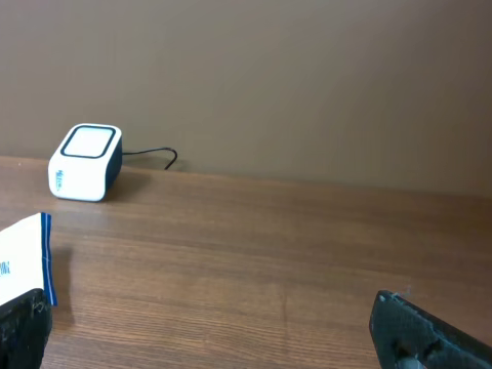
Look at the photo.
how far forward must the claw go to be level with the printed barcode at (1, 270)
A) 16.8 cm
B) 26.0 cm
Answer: A
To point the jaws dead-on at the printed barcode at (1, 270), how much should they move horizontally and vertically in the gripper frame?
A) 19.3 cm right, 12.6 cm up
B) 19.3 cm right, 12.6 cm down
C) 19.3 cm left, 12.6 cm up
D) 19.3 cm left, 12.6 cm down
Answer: D
